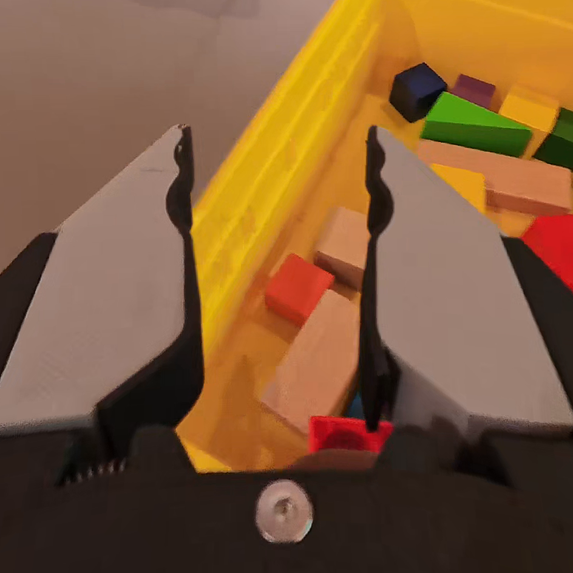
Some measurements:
Between the point at (568, 92) and the point at (191, 363), the more distant from the lens is the point at (568, 92).
Between the point at (519, 106) and the point at (40, 550), the more distant from the lens is the point at (519, 106).
Between the point at (118, 449) and the point at (463, 144), the more distant from the lens is the point at (463, 144).
From the viewpoint of this photo, the point at (443, 215) is 9.7 cm away.
The real-world distance between the point at (40, 550) and the point at (568, 92) is approximately 33.8 cm.
The distance separating the point at (443, 215) and the point at (519, 106) is roughly 24.4 cm.
As the crow flies, the point at (191, 363) to the point at (463, 144) is 27.2 cm.
